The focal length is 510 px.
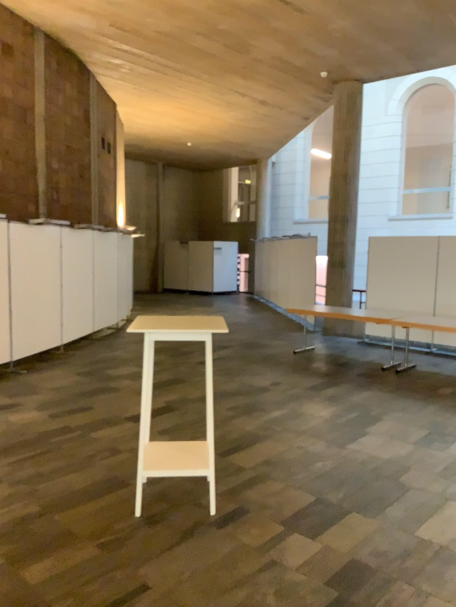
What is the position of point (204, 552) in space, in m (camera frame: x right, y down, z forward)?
(-0.12, 1.39, 2.76)

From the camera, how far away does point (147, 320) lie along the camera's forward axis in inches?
125

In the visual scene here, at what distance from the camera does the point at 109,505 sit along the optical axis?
10.6 ft

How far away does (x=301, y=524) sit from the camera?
10.0ft

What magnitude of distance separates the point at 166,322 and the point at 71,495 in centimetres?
133

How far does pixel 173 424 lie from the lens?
4531 millimetres

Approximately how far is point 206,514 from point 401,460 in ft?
5.69

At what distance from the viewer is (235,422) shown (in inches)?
188

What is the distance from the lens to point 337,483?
359 cm

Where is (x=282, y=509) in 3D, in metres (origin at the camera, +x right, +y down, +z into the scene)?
(0.35, 1.35, 3.22)

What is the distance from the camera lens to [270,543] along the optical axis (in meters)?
2.86

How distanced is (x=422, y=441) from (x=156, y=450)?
239 centimetres

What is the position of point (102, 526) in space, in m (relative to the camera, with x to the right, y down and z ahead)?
(-0.73, 1.35, 2.99)

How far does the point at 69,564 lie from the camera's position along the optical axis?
264cm

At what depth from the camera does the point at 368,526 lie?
3.06 metres
